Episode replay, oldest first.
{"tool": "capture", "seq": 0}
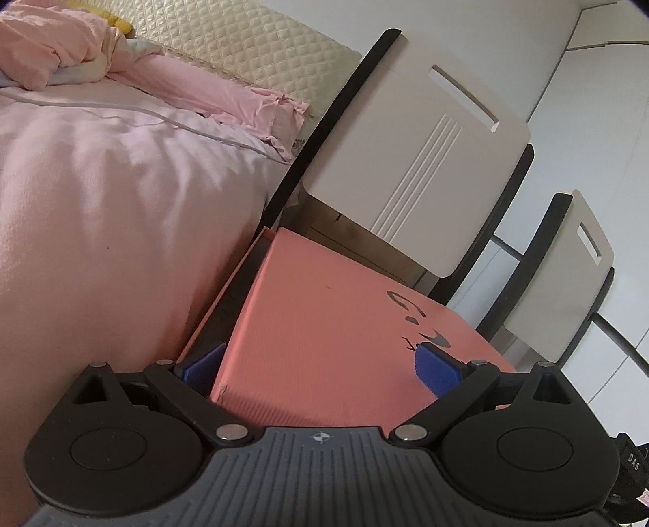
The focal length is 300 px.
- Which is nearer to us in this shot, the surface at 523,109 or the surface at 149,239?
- The surface at 149,239.
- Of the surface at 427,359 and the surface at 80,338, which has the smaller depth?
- The surface at 80,338.
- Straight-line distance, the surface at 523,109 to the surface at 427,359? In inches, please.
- 64.4 in.
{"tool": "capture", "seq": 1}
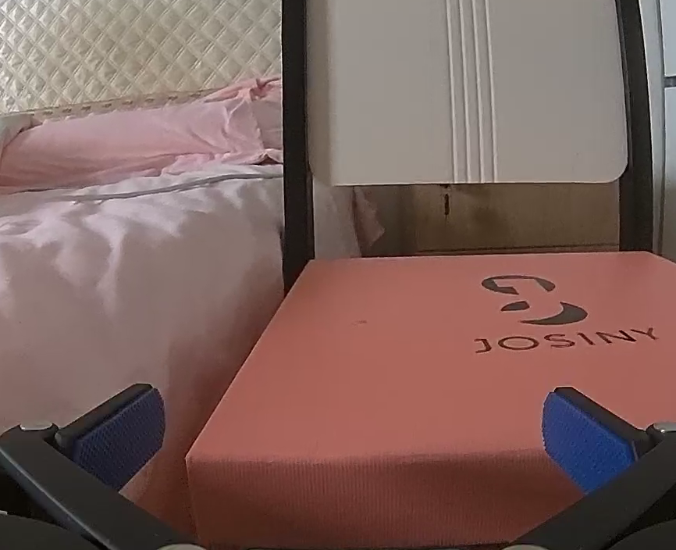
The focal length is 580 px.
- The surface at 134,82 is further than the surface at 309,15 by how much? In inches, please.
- 28.9 in.
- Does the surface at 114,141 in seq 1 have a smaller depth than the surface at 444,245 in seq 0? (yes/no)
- No.
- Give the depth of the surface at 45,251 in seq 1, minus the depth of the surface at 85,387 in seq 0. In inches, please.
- 8.7 in.
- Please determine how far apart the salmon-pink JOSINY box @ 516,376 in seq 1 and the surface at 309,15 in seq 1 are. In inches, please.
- 15.9 in.
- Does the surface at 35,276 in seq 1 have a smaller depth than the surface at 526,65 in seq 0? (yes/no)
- Yes.
